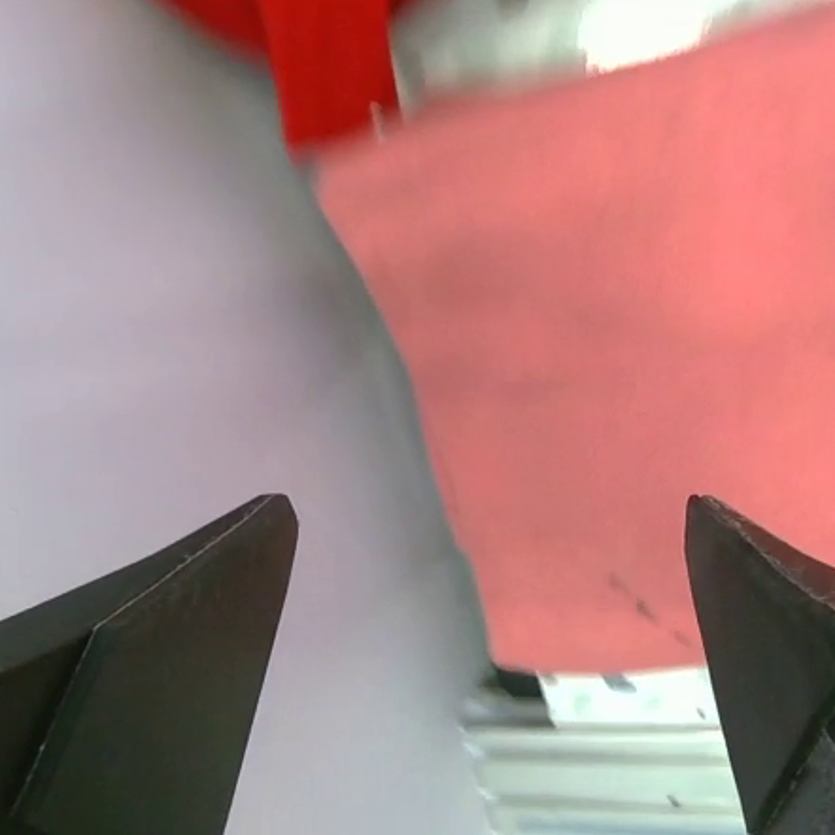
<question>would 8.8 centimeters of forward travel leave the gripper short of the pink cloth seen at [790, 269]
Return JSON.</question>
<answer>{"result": true}</answer>
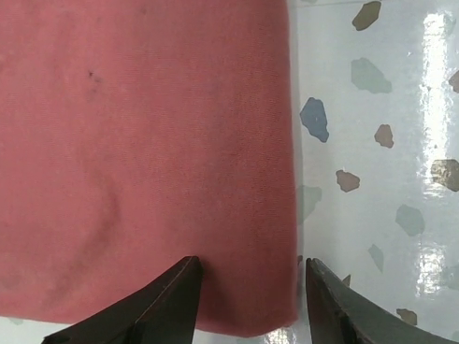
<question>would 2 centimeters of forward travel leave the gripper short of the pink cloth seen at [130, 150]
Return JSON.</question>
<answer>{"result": true}</answer>
